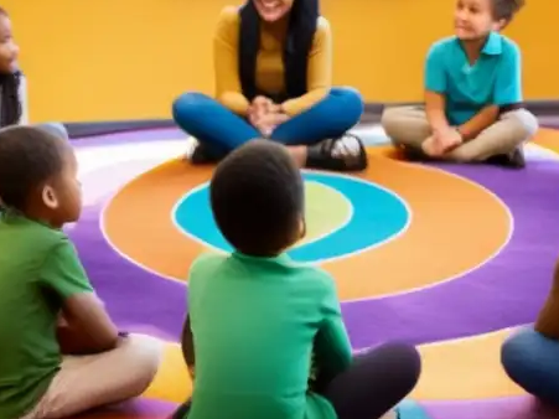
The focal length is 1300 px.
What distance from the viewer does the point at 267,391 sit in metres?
2.72

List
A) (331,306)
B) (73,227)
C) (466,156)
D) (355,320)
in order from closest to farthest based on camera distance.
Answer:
1. (331,306)
2. (355,320)
3. (73,227)
4. (466,156)

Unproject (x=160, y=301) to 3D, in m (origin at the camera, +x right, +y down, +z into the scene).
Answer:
(-0.38, 0.30, 4.22)

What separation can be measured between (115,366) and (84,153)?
11.2 feet

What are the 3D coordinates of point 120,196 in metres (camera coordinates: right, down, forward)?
(-0.68, -0.06, 5.59)

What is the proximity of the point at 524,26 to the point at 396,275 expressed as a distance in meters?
3.49

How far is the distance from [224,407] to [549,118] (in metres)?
5.14

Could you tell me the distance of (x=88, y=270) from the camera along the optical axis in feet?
14.9

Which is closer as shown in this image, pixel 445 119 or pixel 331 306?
pixel 331 306

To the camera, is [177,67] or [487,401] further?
[177,67]

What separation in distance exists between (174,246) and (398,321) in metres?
1.13

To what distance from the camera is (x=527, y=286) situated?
14.2 ft

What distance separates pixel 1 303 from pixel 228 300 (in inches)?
25.9

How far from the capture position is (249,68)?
6016 mm

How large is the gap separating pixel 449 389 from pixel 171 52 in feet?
13.5

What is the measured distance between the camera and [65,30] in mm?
7097

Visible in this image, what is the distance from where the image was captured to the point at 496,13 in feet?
19.5

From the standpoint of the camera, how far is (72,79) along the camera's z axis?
717 cm

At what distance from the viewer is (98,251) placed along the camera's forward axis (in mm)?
4782

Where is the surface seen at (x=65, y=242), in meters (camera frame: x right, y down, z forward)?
(-0.51, 0.08, 3.12)

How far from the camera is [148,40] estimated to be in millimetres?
7180

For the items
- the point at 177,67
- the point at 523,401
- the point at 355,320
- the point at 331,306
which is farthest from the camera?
the point at 177,67
